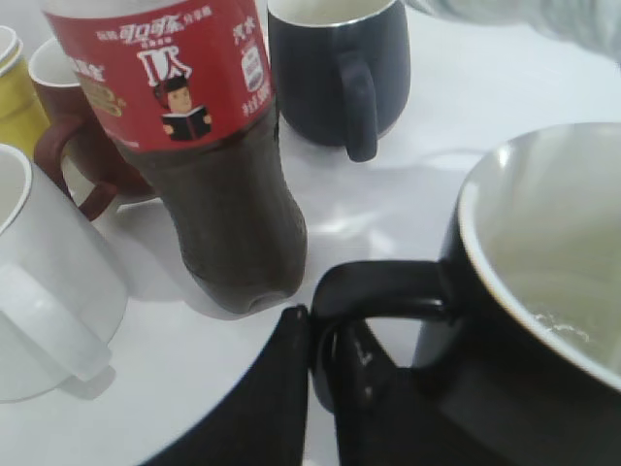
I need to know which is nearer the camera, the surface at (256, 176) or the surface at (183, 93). The surface at (183, 93)
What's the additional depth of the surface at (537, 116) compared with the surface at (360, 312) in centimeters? 21.8 centimeters
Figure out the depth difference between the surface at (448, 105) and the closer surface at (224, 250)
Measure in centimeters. 13.3 centimeters
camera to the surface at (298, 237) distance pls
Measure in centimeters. 22.3 centimeters
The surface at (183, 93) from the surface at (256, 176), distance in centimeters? 4.6 centimeters
